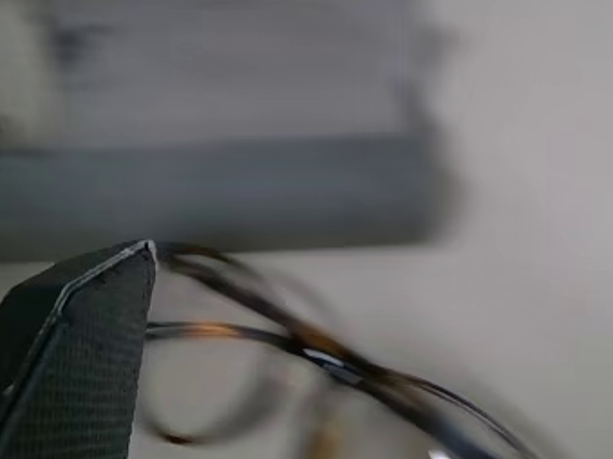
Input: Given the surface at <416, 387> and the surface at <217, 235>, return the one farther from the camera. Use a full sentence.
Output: Between the surface at <217, 235> and the surface at <416, 387>, the one that lies farther from the camera is the surface at <217, 235>.
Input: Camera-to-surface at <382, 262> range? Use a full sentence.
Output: The camera is separated from the surface at <382, 262> by 21 centimetres.
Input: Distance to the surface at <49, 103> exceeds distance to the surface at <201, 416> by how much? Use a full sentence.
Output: The camera's distance to the surface at <49, 103> is greater than its distance to the surface at <201, 416> by 13 centimetres.
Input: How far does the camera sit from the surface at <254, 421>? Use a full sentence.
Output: The camera sees the surface at <254, 421> at a depth of 18 centimetres.
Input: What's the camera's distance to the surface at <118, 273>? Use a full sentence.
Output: Along the camera's viewing axis, the surface at <118, 273> is 9 centimetres out.
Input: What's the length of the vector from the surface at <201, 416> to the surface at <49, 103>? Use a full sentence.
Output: In the real scene, the surface at <201, 416> and the surface at <49, 103> are separated by 18 centimetres, point to point.
